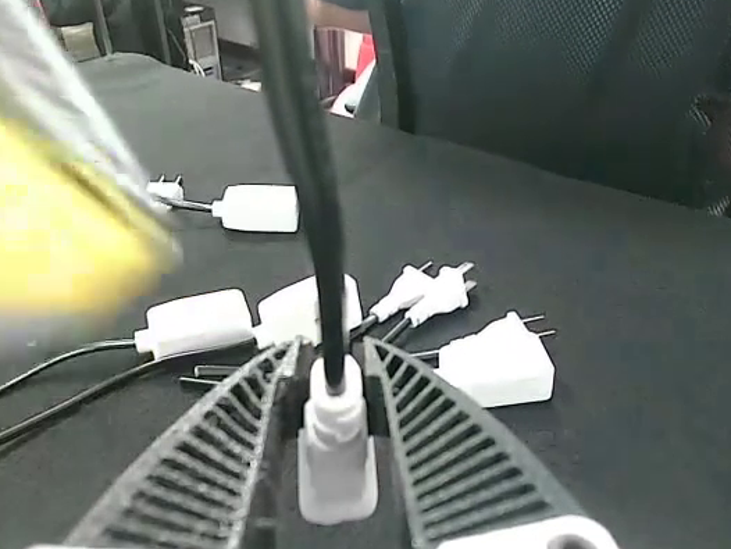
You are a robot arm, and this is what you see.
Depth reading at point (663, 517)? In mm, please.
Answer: Approx. 241 mm.
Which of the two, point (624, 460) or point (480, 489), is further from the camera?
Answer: Point (624, 460).
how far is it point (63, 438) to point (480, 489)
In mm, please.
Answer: Approx. 231 mm.
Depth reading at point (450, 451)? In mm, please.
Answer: Approx. 98 mm.
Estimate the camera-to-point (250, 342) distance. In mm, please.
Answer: Approx. 309 mm.
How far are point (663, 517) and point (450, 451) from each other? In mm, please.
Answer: Approx. 187 mm.
